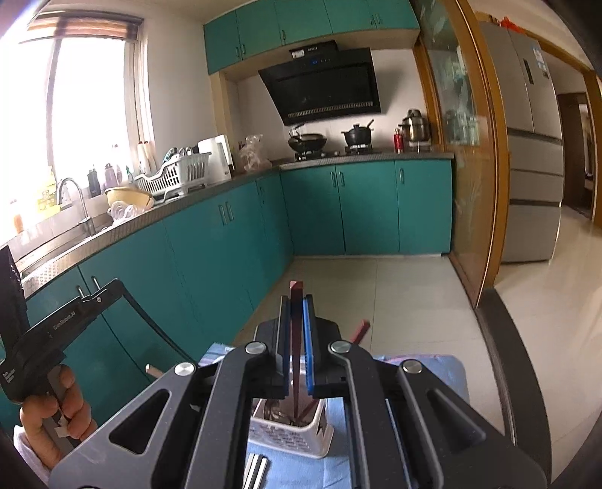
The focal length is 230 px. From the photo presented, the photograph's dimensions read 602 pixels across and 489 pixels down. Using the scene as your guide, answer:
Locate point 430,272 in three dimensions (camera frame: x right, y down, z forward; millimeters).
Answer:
(915, 196, 1405)

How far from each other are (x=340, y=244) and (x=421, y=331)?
0.944m

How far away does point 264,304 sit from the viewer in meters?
1.382

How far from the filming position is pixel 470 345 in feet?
2.613

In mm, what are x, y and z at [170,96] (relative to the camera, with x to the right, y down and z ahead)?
(-912, -1060, 1219)

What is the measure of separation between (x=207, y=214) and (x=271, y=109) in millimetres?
1522

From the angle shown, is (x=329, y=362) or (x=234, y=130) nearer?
(x=329, y=362)

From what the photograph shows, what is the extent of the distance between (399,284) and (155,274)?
133.0 cm

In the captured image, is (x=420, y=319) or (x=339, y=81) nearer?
(x=420, y=319)

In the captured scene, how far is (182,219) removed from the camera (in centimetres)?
82.1

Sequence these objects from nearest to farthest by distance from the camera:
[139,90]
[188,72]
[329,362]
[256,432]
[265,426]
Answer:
[329,362] < [265,426] < [256,432] < [139,90] < [188,72]

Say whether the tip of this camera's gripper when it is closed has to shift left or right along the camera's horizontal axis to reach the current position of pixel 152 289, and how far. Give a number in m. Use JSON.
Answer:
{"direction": "left", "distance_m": 0.500}

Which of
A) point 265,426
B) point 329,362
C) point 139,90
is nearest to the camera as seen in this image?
point 329,362

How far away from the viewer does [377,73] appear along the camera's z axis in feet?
5.051

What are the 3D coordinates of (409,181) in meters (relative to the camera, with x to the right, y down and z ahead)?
(0.753, -0.424, 1.408)

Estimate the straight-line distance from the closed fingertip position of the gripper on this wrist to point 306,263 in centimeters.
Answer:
171.0

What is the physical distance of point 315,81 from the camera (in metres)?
1.507

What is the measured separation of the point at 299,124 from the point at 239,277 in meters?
1.477

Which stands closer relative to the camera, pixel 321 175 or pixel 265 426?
pixel 265 426

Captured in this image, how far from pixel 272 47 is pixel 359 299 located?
6.374 feet

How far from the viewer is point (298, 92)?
1.620 metres

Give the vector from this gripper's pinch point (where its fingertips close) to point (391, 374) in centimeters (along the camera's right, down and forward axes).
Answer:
(3.2, 1.0, -6.1)

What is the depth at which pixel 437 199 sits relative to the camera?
4.555 ft

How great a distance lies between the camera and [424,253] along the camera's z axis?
1.582m

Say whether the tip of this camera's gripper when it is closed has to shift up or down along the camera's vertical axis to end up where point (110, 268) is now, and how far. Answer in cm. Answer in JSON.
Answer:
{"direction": "down", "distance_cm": 3.6}

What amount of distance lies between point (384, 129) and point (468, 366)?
185.3 centimetres

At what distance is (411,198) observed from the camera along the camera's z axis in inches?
57.09
